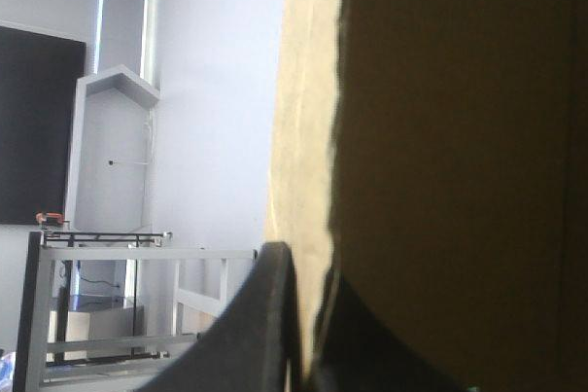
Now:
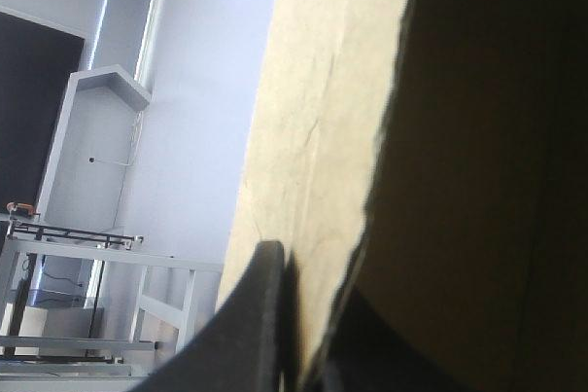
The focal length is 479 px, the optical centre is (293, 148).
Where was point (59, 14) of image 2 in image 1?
[58, 21]
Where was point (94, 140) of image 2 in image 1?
[110, 143]
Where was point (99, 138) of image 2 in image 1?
[115, 140]
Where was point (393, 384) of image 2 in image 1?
on the gripper
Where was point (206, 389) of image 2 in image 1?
on the gripper
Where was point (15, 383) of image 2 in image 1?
[69, 388]
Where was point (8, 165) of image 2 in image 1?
[30, 178]
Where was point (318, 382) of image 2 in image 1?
on the gripper
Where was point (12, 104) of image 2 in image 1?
[25, 118]
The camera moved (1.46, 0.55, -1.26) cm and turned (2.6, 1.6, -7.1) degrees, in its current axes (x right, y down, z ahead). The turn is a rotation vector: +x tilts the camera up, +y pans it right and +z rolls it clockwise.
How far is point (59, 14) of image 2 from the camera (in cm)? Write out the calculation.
In image 1: (58, 21)
Lens distortion: small
With the camera's turn undone = (58, 21) rotated by (-2.6, -1.6, 7.1) degrees = (61, 14)
Shift in x = 61 - 59 = 2 px, too small to triangulate
Depth by eye ~ 302.9 cm
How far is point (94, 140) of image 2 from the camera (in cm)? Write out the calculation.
In image 1: (110, 143)
Lens distortion: small
With the camera's turn undone = (110, 143) rotated by (-2.6, -1.6, 7.1) degrees = (95, 141)
Shift in x = 95 - 94 = 1 px, too small to triangulate
Depth by eye ~ 297.6 cm
